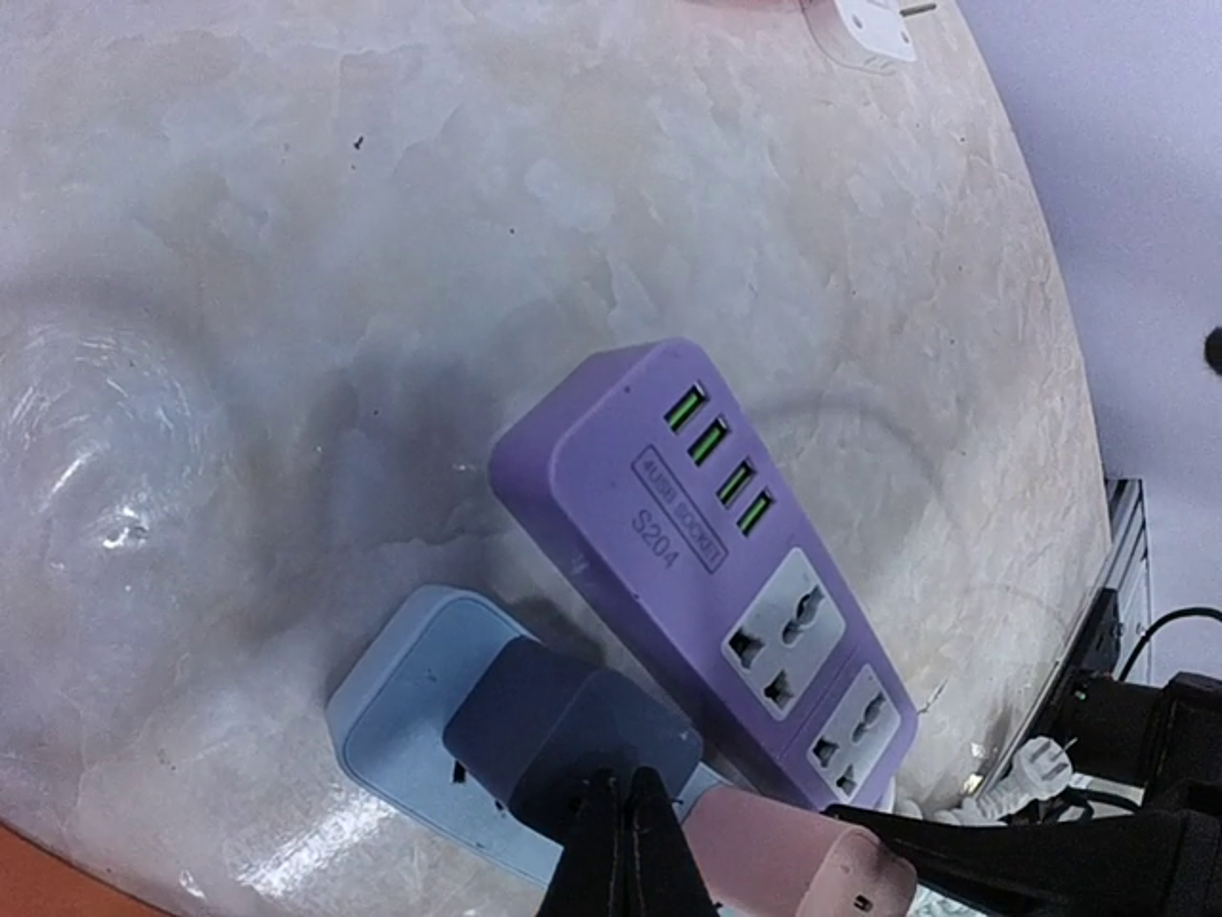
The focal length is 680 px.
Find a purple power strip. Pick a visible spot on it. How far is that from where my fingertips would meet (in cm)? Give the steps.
Where the fingertips would meet: at (621, 793), depth ≈ 9.4 cm
Purple power strip: at (638, 472), depth ≈ 13.8 cm
Ahead = object depth - fingertip depth = 13.8 - 9.4 = 4.4 cm
Right of the fingertips ≈ 0.4 cm
Down from the fingertips ≈ -4.8 cm
Total distance = √(ahead² + right² + down²) = √(4.4² + 0.4² + (-4.8)²) = 6.5 cm
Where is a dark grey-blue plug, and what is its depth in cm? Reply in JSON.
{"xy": [545, 721], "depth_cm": 9.7}
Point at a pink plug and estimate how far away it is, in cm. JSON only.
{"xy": [770, 858], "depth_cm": 11.8}
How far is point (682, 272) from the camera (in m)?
0.183
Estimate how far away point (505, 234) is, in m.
0.155
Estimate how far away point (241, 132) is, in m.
0.121
